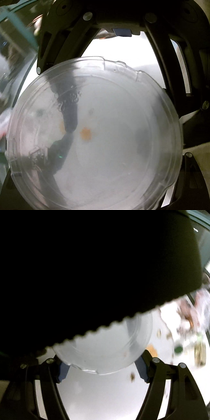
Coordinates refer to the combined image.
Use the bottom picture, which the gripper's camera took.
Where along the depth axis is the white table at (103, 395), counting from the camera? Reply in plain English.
Close to 0.201 m.
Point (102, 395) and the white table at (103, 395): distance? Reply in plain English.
roughly 0.003 m
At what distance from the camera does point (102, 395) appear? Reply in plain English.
It's roughly 0.201 m from the lens.
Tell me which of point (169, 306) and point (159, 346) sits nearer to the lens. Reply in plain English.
I'd say point (159, 346).
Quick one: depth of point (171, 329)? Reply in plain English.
Looks like 0.354 m.
